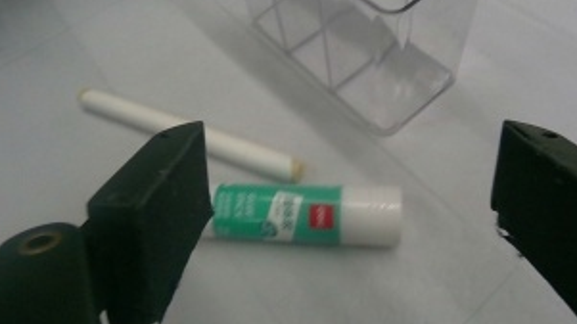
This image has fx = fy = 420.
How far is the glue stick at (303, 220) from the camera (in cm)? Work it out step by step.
True span ≈ 2.4 cm
Edge pixels: (303, 243), (304, 187)
Span in pixels = sqrt((304 - 303)^2 + (243 - 187)^2) = 56 px
Distance from the camera = focal length * true span / span in pixels = 420 * 2.4 / 56 = 18.0 cm
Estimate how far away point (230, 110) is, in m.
0.240
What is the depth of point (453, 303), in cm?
17.2
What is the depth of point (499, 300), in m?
0.171
